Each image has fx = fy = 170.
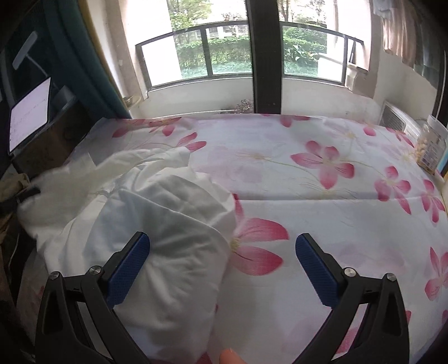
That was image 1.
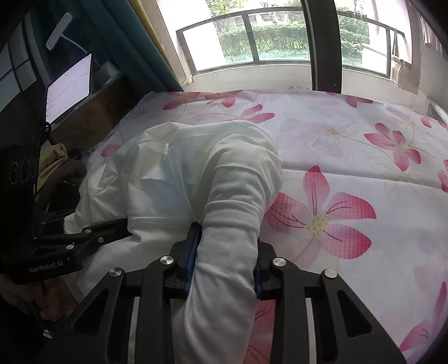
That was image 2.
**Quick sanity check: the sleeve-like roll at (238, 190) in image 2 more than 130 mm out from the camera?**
No.

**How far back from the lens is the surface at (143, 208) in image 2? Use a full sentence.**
The surface at (143, 208) in image 2 is at a depth of 119 mm.

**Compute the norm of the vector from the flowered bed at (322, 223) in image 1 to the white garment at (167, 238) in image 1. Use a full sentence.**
The straight-line distance between the flowered bed at (322, 223) in image 1 and the white garment at (167, 238) in image 1 is 156 mm.

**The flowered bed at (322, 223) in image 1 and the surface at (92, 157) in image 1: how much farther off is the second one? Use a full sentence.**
Relative to the camera, the surface at (92, 157) in image 1 is deeper than the flowered bed at (322, 223) in image 1 by 160 mm.

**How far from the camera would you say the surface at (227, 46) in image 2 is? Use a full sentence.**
From where the picture was taken, the surface at (227, 46) in image 2 is about 1347 mm away.

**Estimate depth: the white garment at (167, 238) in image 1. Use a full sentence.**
Looking through the camera, the white garment at (167, 238) in image 1 is about 102 mm away.

